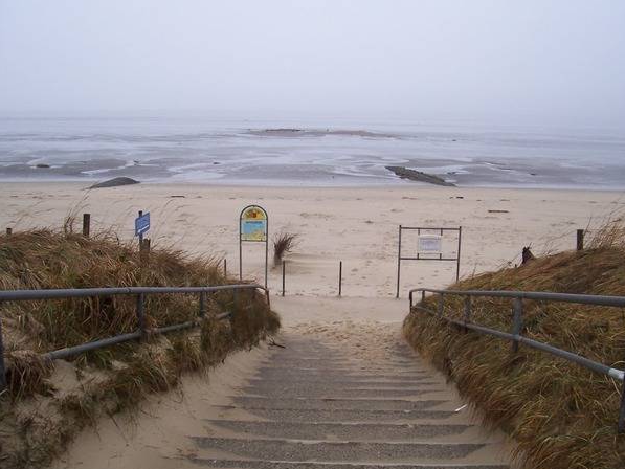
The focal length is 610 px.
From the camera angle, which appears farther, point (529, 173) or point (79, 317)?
point (529, 173)

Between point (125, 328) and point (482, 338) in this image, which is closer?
point (125, 328)

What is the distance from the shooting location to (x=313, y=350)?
903cm

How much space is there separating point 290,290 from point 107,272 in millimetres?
10582

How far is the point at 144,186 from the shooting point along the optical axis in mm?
36855

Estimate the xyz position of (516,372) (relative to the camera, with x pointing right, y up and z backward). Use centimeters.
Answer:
(149, -100, -446)

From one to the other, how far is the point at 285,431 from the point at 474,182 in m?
42.3

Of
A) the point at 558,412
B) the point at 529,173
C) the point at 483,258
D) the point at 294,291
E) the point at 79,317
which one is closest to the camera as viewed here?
the point at 558,412

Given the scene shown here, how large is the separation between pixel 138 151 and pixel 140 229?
62.1m

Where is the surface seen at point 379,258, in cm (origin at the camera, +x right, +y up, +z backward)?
(210, -74, -1922)

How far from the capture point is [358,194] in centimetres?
3448

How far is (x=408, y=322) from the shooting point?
9975 millimetres

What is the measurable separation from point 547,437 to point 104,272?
3.64m

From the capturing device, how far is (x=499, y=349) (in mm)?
5099

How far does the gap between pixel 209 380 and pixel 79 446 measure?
194cm

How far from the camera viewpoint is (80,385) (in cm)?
373

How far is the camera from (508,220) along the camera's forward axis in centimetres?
2645

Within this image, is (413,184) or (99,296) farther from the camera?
(413,184)

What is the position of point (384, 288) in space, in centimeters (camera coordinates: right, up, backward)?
(189, -141, -1604)

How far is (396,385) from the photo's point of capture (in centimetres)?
610

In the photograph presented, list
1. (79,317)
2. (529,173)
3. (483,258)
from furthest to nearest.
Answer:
1. (529,173)
2. (483,258)
3. (79,317)

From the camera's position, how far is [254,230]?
14.2 m

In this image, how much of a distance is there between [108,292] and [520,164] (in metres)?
60.9
